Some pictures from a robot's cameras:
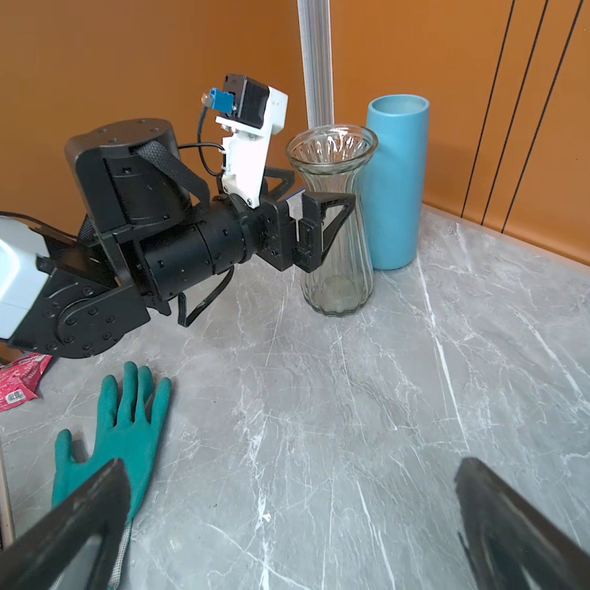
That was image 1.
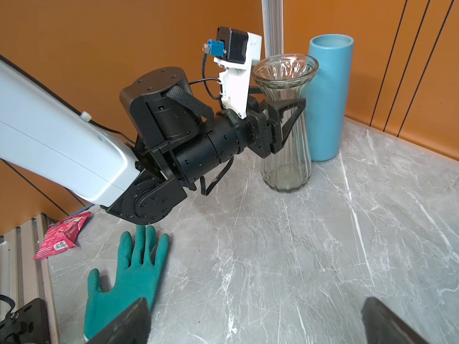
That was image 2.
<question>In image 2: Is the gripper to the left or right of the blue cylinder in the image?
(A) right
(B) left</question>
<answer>(B)</answer>
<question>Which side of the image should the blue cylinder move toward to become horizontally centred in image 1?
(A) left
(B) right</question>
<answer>(A)</answer>
